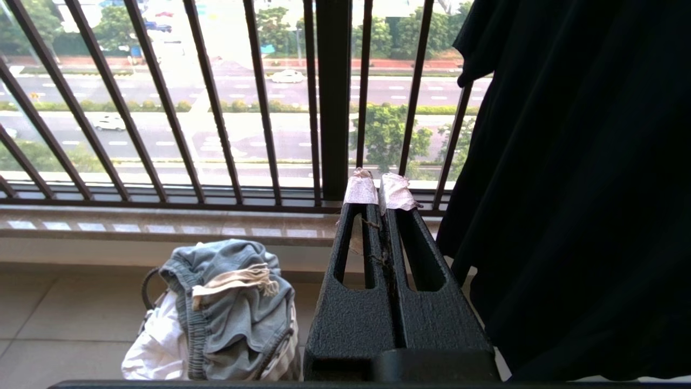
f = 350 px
* **the surface at x=449, y=76 depth (from camera) (cm):** 97.2
* **the surface at x=313, y=178 depth (from camera) (cm):** 125.6
* **straight-line distance the surface at x=292, y=205 to the surface at x=231, y=335 (cm):** 63.3
* **camera-nearest of the surface at x=337, y=100 and the surface at x=292, y=205:** surface at x=337, y=100
* **the surface at x=231, y=335 depth (cm):** 71.1
* **the surface at x=181, y=145 camera distance (cm):** 118.1
* **the surface at x=338, y=189 depth estimate (cm):** 126.3
